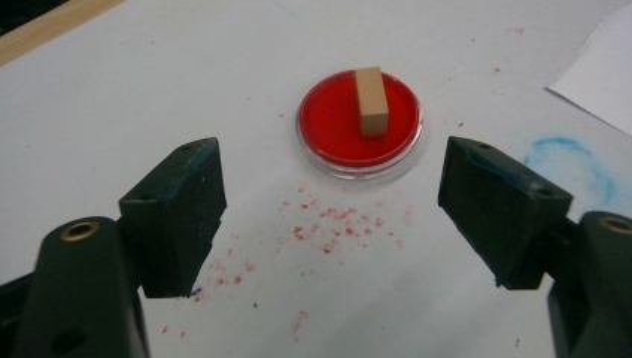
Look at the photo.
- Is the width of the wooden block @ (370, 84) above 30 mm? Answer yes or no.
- no
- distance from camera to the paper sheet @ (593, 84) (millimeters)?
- 209 mm
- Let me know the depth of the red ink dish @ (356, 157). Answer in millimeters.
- 191 mm
